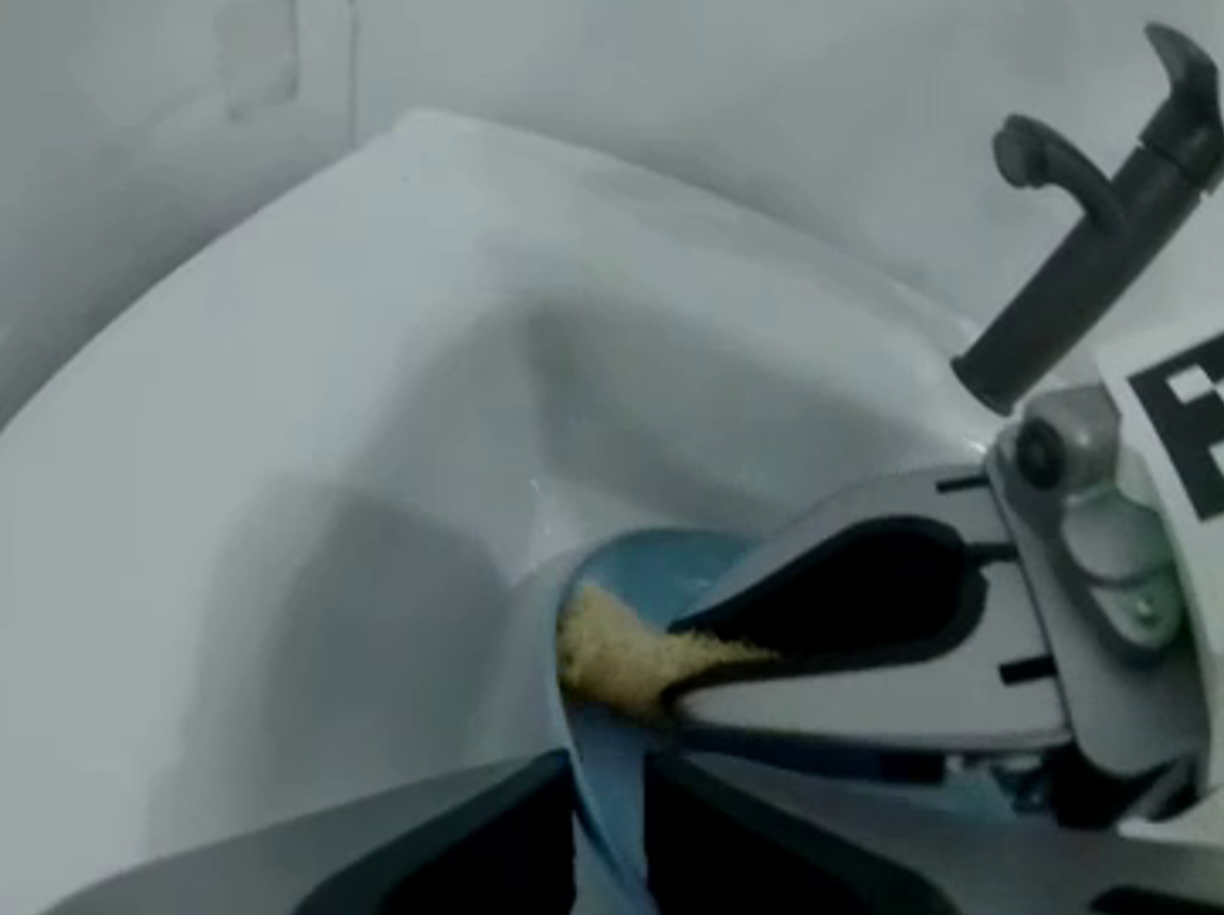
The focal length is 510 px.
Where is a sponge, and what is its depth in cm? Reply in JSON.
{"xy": [618, 659], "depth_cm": 14.6}
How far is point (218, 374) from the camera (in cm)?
11.9
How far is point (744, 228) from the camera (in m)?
0.250
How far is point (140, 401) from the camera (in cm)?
10.6
